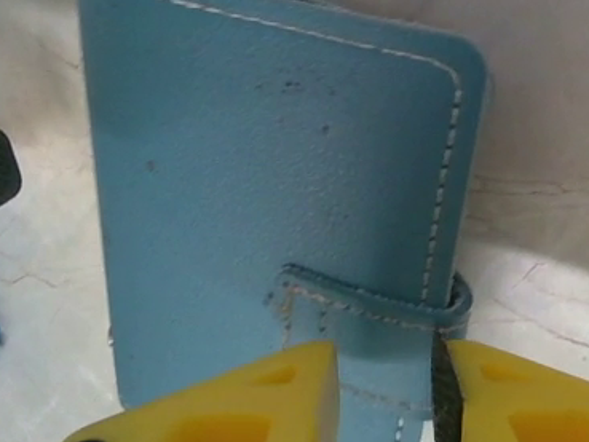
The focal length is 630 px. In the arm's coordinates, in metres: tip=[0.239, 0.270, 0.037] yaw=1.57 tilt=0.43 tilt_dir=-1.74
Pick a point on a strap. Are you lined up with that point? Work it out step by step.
Strap: pixel (361, 302)
Where the gripper would land: (396, 357)
Gap right in the picture ≈ -0.006 m
Gap up in the picture ≈ 0.009 m
Picture right, in the arm's axes = (cos(yaw), sin(yaw)) = (cos(1.57), sin(1.57)) = (0.001, 1.000)
Picture up, in the arm's axes = (-sin(yaw), cos(yaw)) = (-1.000, 0.001)
Move = gap right × picture right + gap up × picture up = -0.006 × (0.001, 1.000) + 0.009 × (-1.000, 0.001) = (-0.009, -0.006) m
New position = tip + move = (0.239, 0.270) + (-0.009, -0.006) = (0.230, 0.264) m
Distance to move = √((-0.009)² + (-0.006)²) = 0.011 m
Lined up (within 0.02 m)? 0.011 < 0.02, so yes
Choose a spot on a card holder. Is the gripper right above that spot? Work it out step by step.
Card holder: pixel (259, 184)
Where the gripper would land: (396, 357)
Gap right in the picture ≈ -0.022 m
Gap up in the picture ≈ 0.025 m
Picture right, in the arm's axes = (cos(yaw), sin(yaw)) = (cos(1.57), sin(1.57)) = (0.001, 1.000)
Picture up, in the arm's axes = (-sin(yaw), cos(yaw)) = (-1.000, 0.001)
Move = gap right × picture right + gap up × picture up = -0.022 × (0.001, 1.000) + 0.025 × (-1.000, 0.001) = (-0.025, -0.022) m
New position = tip + move = (0.239, 0.270) + (-0.025, -0.022) = (0.214, 0.248) m
Distance to move = √((-0.025)² + (-0.022)²) = 0.033 m
Lined up (within 0.02 m)? 0.033 ≥ 0.02, so no
